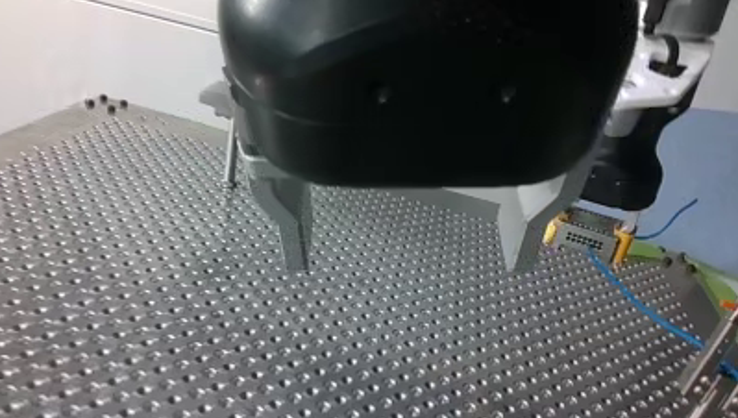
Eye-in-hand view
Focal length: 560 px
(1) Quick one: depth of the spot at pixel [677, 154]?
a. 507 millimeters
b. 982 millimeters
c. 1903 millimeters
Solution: b
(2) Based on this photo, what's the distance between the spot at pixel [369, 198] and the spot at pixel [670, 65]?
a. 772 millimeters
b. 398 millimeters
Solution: b
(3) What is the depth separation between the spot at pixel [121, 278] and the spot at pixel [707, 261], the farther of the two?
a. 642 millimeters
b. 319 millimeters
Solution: b
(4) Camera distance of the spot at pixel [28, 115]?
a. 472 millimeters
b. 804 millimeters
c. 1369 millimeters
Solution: c
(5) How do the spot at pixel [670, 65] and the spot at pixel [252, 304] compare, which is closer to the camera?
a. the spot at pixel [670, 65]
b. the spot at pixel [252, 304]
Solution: a
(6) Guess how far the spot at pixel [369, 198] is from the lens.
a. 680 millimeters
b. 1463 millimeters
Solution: a
